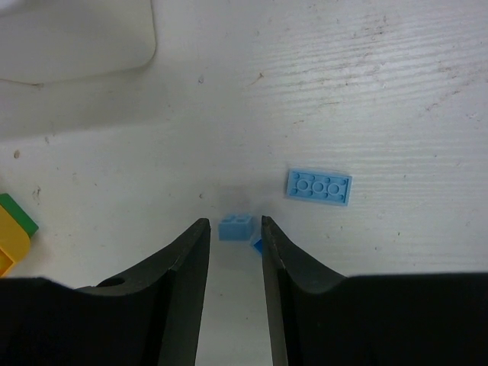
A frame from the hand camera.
1. If this photo were rotated 180 degrees, would the flat pale blue lego at pixel (319,187) end up right of centre?
no
2. If someone crossed the flat pale blue lego at pixel (319,187) over to the gripper's opposite side, would it move right or left as seen by the camera?
left
